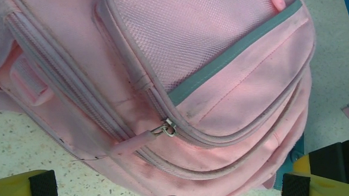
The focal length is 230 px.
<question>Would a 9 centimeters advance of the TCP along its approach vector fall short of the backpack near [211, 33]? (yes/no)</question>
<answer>yes</answer>
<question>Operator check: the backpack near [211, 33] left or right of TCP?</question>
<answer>right</answer>
